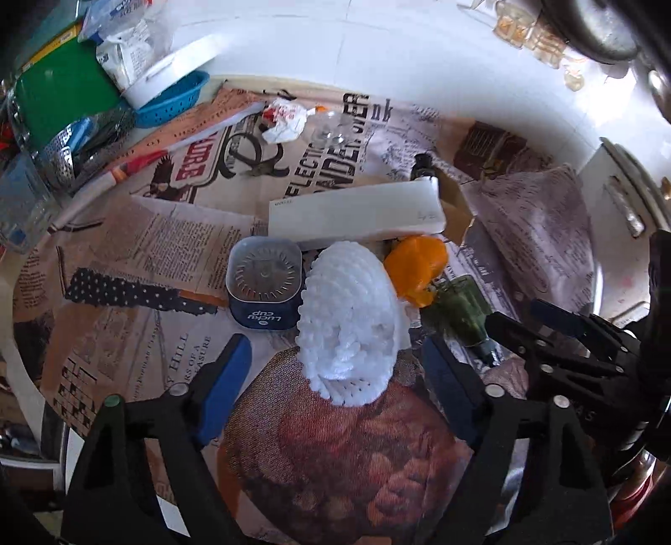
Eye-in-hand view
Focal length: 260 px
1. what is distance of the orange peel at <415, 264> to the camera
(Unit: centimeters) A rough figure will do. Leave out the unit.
19
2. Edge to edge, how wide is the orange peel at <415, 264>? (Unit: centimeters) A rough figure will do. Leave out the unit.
5
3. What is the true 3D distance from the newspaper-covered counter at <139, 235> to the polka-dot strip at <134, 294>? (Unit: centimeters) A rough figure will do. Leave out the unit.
7
